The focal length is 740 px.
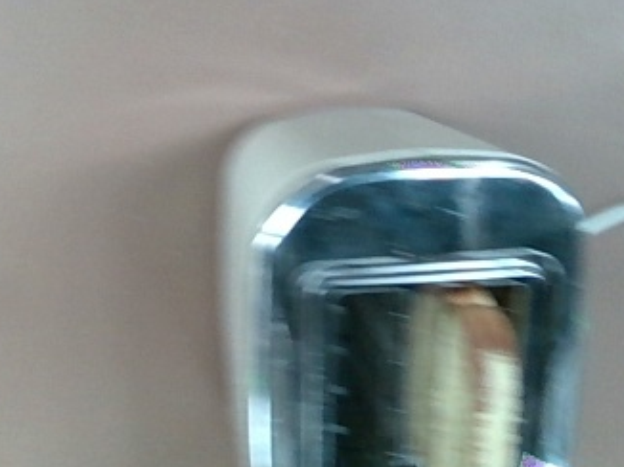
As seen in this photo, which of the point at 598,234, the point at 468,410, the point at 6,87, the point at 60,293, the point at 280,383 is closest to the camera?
the point at 468,410

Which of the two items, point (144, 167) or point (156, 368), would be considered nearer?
point (144, 167)

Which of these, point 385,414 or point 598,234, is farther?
point 598,234

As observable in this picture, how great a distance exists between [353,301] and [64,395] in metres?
0.247

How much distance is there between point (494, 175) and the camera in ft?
1.075

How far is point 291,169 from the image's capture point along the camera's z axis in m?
0.340

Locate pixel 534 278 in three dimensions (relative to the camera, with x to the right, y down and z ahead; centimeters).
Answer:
(9.8, 2.0, 34.4)

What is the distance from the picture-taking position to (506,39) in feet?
1.640

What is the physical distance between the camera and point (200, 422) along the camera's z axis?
0.535 meters

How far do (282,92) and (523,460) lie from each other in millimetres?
257

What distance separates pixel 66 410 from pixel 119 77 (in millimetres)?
237

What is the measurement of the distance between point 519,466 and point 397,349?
0.280ft

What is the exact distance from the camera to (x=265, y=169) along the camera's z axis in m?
0.373

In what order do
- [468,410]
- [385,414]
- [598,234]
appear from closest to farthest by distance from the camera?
[468,410] → [385,414] → [598,234]

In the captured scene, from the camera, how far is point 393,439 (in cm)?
36.8

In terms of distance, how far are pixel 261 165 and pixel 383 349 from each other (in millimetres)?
110

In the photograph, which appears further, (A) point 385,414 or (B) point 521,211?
(A) point 385,414

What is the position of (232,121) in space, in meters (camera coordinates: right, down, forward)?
(-0.053, -0.073, 0.478)

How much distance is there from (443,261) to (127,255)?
0.787ft

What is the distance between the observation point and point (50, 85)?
1.469 feet

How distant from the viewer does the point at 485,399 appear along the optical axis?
31.0cm

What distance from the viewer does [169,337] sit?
511mm

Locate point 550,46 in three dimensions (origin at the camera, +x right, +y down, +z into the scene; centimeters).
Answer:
(15.6, -12.4, 50.8)
